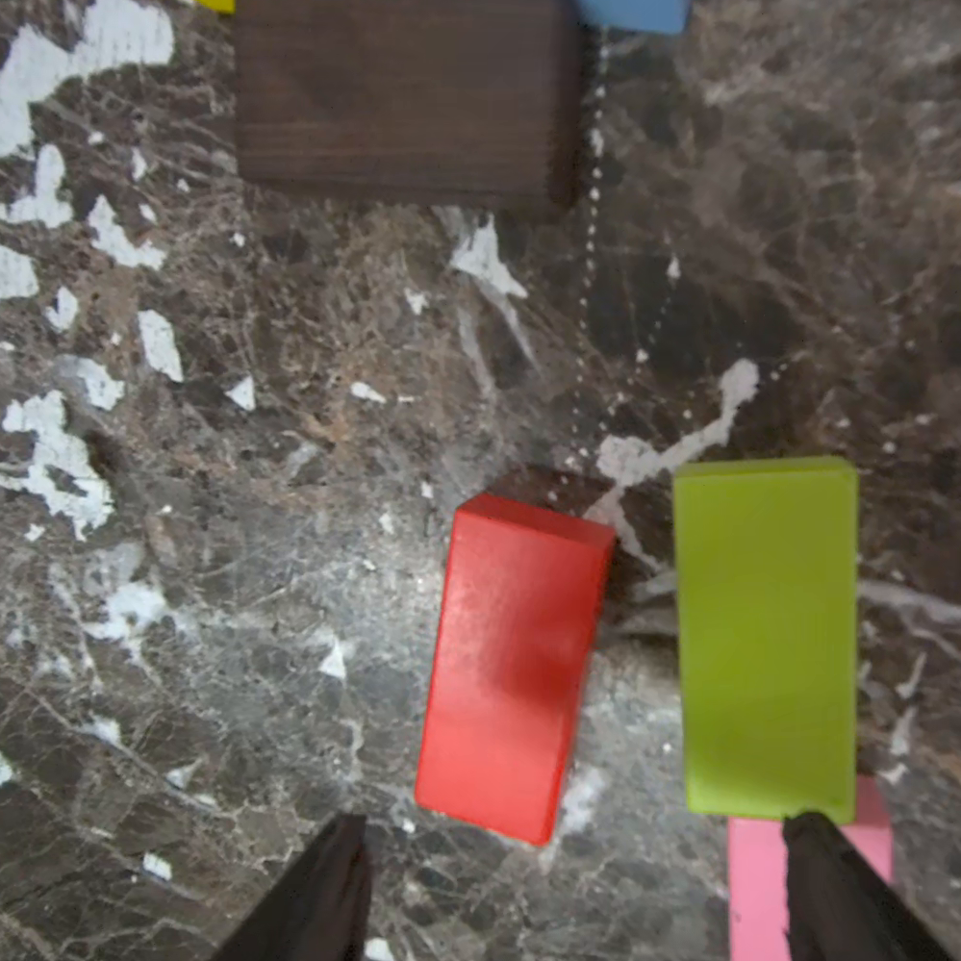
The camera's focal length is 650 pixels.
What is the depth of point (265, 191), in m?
0.131
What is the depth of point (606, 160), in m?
0.117
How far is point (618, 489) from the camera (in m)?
0.128
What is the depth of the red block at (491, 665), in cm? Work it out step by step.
Actual span ≈ 2.9 cm
Edge pixels: (435, 654), (584, 685)
Apparent span = sqrt((584 - 435)^2 + (685 - 654)^2) = 152 px
Distance from the camera = focal length * actual span / apparent span = 650 * 2.9 / 152 = 12.4 cm
